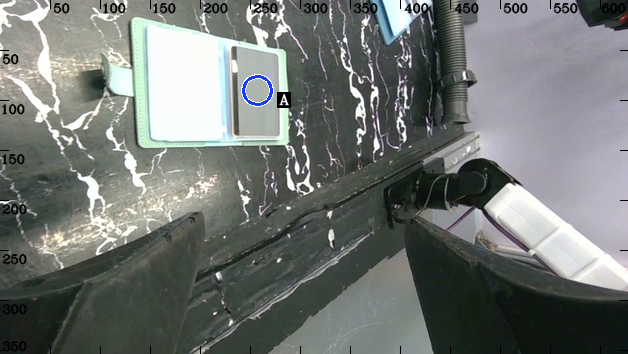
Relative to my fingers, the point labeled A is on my left.
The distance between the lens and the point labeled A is thirty-four centimetres.
